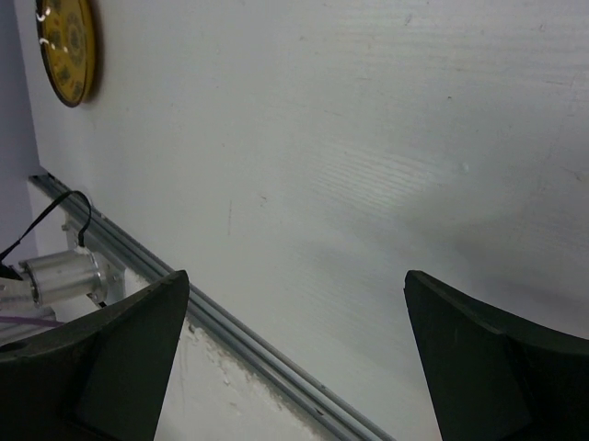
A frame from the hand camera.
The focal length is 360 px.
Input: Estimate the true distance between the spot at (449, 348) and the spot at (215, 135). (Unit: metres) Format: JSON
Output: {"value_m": 0.225}
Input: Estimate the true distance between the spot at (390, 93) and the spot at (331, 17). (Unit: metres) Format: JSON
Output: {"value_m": 0.054}
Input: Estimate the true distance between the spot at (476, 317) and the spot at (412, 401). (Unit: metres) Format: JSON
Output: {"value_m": 0.137}
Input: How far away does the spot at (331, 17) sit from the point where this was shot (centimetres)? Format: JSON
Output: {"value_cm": 18.8}
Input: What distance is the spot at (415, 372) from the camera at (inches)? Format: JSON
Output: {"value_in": 7.8}
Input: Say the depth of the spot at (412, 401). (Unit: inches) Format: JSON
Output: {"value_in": 8.0}
